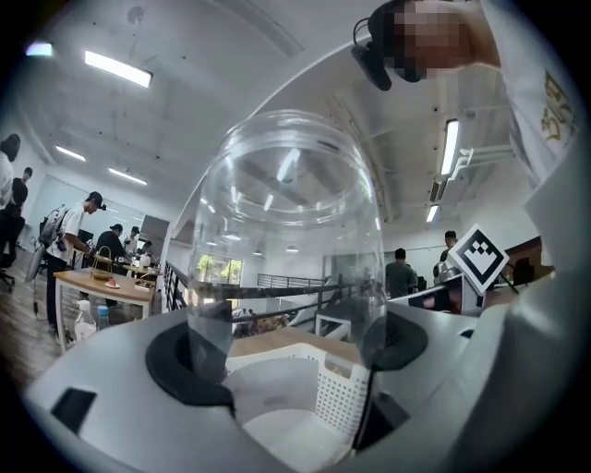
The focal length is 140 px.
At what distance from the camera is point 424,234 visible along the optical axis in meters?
3.916

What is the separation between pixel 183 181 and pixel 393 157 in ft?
18.562

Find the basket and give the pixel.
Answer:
[337, 393]

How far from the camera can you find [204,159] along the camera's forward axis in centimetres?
287.9

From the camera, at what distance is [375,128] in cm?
175.0

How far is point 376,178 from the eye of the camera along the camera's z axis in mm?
2911

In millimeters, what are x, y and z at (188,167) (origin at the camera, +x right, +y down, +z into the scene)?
(-2912, -1827, 3078)

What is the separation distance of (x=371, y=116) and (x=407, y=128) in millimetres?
669

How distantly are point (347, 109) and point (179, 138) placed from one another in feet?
11.134

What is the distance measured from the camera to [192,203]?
217.8 centimetres

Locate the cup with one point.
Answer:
[286, 231]

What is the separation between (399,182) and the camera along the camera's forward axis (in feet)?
9.594

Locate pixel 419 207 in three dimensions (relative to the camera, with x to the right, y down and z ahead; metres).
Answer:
(4.176, -0.889, 3.698)

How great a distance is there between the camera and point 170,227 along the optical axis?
12.656 ft

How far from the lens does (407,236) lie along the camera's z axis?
4.302m

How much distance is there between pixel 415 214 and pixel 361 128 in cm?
435.9
